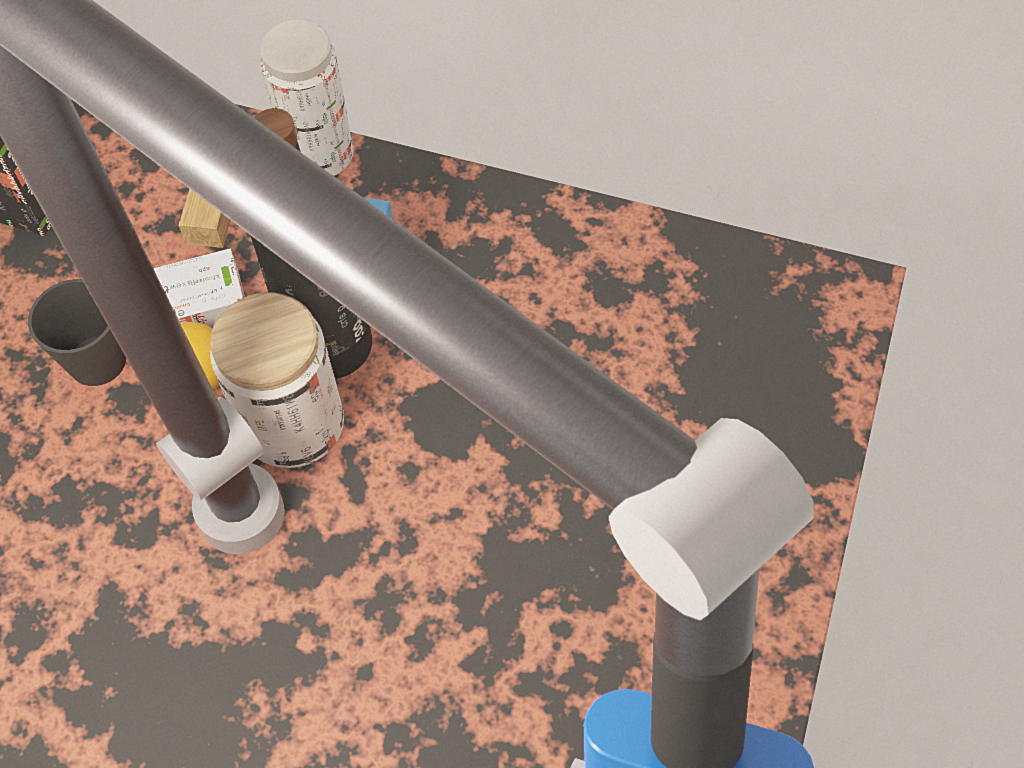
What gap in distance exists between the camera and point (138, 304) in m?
0.86

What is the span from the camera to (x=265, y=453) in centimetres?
114.9

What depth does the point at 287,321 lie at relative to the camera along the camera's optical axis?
1069 millimetres

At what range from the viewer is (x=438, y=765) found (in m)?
1.05

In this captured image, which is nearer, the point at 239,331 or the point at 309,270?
the point at 309,270

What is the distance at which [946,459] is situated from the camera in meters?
2.01

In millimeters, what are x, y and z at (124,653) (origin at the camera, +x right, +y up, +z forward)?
(-307, -214, 1098)

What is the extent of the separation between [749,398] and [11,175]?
0.67 m

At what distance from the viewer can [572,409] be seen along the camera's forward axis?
537mm

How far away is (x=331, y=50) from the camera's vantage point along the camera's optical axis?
3.953 feet

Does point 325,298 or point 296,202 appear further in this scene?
point 325,298

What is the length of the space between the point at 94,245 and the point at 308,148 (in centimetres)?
48.9

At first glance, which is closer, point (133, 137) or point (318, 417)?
point (133, 137)

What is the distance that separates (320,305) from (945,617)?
1.15 metres

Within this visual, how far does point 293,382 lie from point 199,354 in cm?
14.2

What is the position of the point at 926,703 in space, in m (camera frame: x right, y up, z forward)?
(0.551, -0.424, 1.839)

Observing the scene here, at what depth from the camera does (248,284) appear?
1.26m
